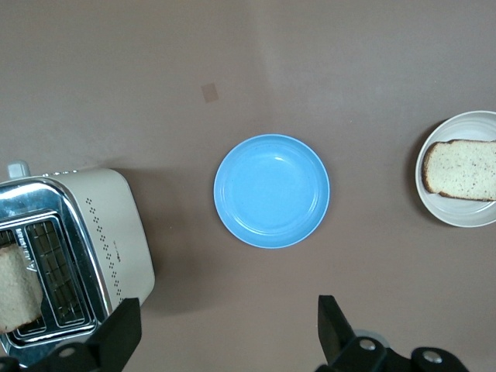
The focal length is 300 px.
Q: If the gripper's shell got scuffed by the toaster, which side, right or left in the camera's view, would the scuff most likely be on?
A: left
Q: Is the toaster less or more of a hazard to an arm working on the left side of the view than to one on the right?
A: more
